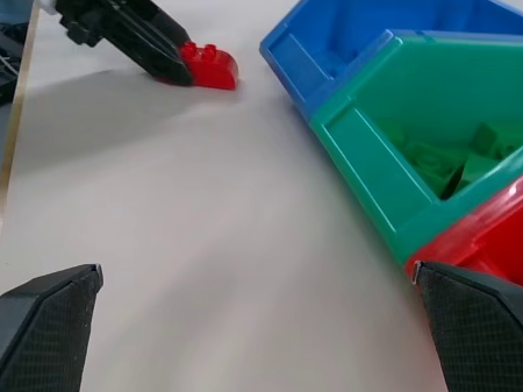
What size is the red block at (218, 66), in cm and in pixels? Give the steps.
Physical span ≈ 3.9 cm
Opposite edges: (185, 63), (237, 69)
Apparent span = √((237 - 185)² + (69 - 63)²) = 52 px
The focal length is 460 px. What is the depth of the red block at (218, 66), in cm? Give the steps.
Distance = focal length · physical span / apparent span = 460 · 3.9 / 52 = 34.5 cm
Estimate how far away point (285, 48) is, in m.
0.329
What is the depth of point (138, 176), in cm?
25.9
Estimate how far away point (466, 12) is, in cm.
36.6
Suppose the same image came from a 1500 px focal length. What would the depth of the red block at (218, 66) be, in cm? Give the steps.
Distance = focal length · physical span / apparent span = 1500 · 3.9 / 52 = 112.5 cm
